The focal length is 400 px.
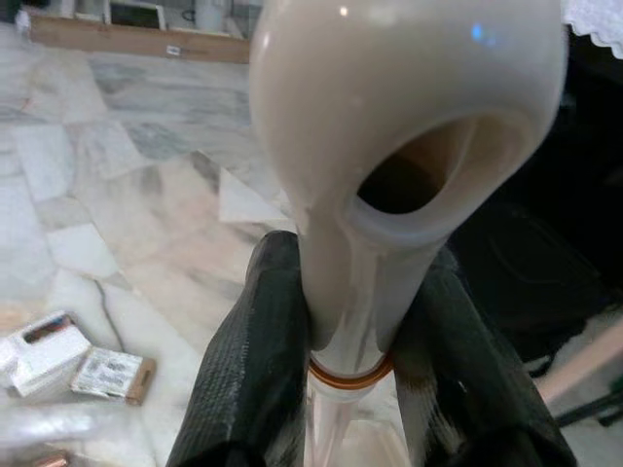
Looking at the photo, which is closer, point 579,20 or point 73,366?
point 73,366

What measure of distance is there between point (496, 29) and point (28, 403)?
34.93 inches

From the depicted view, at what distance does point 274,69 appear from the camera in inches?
2.99

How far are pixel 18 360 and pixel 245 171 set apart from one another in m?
0.77

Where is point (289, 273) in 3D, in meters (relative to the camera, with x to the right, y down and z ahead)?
(-0.005, 0.008, 0.077)

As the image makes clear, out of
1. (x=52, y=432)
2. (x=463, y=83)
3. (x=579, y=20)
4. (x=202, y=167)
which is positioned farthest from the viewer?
(x=202, y=167)

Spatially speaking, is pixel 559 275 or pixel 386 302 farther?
pixel 559 275

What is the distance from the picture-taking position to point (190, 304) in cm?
90.7

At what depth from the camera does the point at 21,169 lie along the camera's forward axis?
3.474ft

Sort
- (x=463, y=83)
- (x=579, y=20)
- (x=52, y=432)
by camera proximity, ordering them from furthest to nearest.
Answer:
(x=579, y=20)
(x=52, y=432)
(x=463, y=83)

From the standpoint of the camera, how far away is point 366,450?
0.78 m

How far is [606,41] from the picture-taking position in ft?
2.83

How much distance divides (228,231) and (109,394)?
0.49 metres

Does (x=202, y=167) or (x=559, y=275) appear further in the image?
(x=202, y=167)

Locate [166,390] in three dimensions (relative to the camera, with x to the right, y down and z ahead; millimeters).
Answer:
(-289, 309, 770)

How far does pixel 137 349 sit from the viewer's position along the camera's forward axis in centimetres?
81.1

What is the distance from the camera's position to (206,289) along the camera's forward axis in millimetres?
941

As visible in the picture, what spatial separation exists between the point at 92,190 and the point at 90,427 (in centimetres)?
62.7

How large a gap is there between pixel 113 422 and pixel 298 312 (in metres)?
0.80

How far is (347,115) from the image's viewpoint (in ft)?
0.24

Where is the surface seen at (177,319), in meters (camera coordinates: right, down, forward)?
(-0.304, 0.194, 0.875)

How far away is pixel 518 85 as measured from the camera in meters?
0.07
